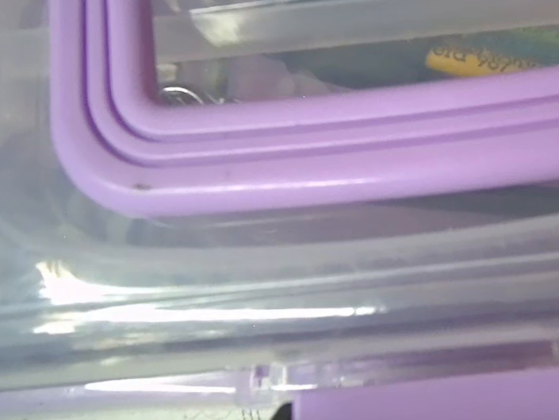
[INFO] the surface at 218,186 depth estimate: 91 mm.
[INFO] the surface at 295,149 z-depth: 87 mm.
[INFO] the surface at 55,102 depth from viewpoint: 97 mm.
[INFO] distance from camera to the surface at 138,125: 95 mm.
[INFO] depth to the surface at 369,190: 85 mm.
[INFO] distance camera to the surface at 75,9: 98 mm.
